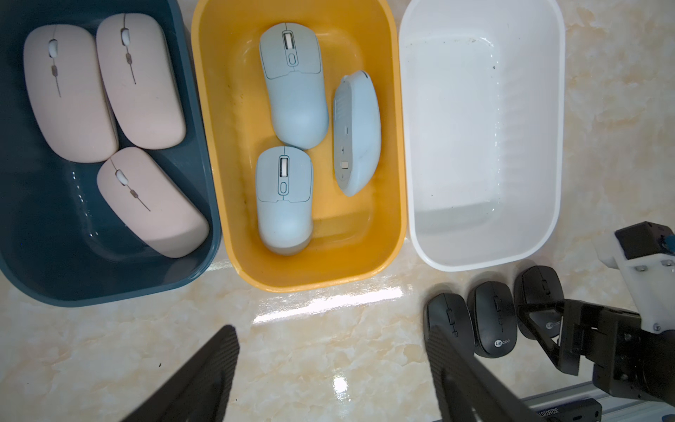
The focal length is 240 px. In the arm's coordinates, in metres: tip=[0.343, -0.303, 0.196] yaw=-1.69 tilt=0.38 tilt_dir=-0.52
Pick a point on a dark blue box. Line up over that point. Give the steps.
Dark blue box: at (109, 292)
Spot straight below the gripper: (311, 238)
Gap right in the image: about -0.169 m
Gap up in the image: about -0.026 m
Image right, in the arm's axes = (cos(yaw), sin(yaw)) = (cos(-1.69), sin(-1.69)) = (-0.119, -0.993)
Image up, in the arm's axes = (-sin(yaw), cos(yaw)) = (0.993, -0.119)
Move = gap right * image right + gap up * image up = -0.169 * (-0.119, -0.993) + (-0.026) * (0.993, -0.119) = (-0.006, 0.171) m
Target = tip + move = (0.343, -0.303) + (-0.006, 0.171) = (0.337, -0.132) m
Length of the move = sqrt((-0.006)^2 + 0.171^2) = 0.171 m
Lined up already (within 0.02 m)? 0.171 >= 0.02, so no
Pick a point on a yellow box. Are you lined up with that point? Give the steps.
Yellow box: at (317, 281)
Spot straight below the gripper: (311, 238)
Gap right in the image: about 0.002 m
Gap up in the image: about -0.028 m
Image right, in the arm's axes = (cos(yaw), sin(yaw)) = (cos(-1.69), sin(-1.69)) = (-0.119, -0.993)
Image up, in the arm's axes = (-sin(yaw), cos(yaw)) = (0.993, -0.119)
Move = gap right * image right + gap up * image up = 0.002 * (-0.119, -0.993) + (-0.028) * (0.993, -0.119) = (-0.028, 0.001) m
Target = tip + move = (0.343, -0.303) + (-0.028, 0.001) = (0.315, -0.302) m
Length of the move = sqrt((-0.028)^2 + 0.001^2) = 0.028 m
Lined up (within 0.02 m)? 0.028 >= 0.02, so no
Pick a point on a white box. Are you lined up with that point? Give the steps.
White box: at (478, 261)
Spot straight below the gripper: (311, 238)
Gap right in the image: about 0.166 m
Gap up in the image: about -0.018 m
Image right, in the arm's axes = (cos(yaw), sin(yaw)) = (cos(-1.69), sin(-1.69)) = (-0.119, -0.993)
Image up, in the arm's axes = (-sin(yaw), cos(yaw)) = (0.993, -0.119)
Move = gap right * image right + gap up * image up = 0.166 * (-0.119, -0.993) + (-0.018) * (0.993, -0.119) = (-0.038, -0.163) m
Target = tip + move = (0.343, -0.303) + (-0.038, -0.163) = (0.305, -0.466) m
Length of the move = sqrt((-0.038)^2 + (-0.163)^2) = 0.167 m
Lined up (within 0.02 m)? 0.167 >= 0.02, so no
